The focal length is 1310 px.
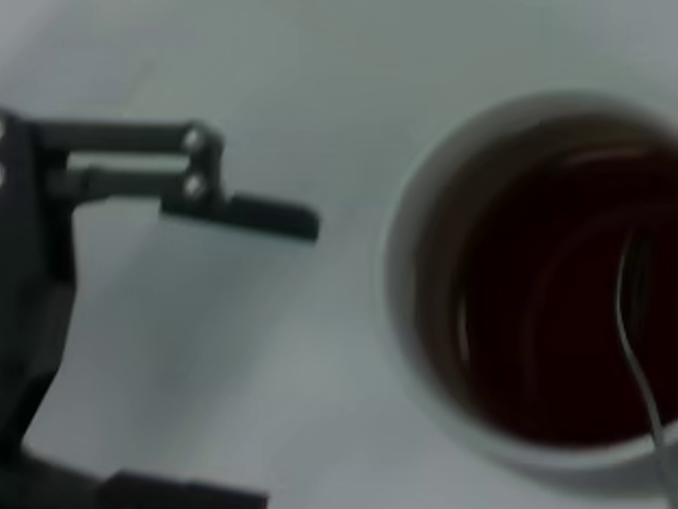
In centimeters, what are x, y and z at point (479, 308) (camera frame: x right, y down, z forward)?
(3.7, 1.4, 34.2)

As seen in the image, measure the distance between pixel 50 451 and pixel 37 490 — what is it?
0.378 ft

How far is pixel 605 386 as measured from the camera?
1.073 ft

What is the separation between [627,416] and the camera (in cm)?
32.4

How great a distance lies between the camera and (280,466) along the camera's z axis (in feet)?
1.188

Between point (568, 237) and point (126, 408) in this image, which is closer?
point (568, 237)

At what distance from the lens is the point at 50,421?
0.389 meters

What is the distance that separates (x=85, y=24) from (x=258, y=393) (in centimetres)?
12.9

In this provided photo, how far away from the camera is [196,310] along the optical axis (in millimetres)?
379

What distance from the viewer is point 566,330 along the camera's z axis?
0.333 meters

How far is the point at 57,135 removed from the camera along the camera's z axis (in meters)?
0.279

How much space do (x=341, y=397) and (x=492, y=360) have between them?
45 mm

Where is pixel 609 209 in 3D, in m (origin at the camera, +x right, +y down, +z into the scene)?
(0.070, -0.012, 0.334)

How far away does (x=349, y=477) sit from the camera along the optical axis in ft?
1.164

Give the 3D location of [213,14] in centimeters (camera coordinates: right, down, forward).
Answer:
(-3.8, -7.2, 39.3)

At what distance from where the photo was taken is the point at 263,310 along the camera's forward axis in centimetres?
37.1

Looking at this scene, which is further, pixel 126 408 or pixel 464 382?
pixel 126 408

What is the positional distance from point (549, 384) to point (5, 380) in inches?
5.30

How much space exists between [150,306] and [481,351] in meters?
0.102

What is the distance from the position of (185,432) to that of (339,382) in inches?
1.85
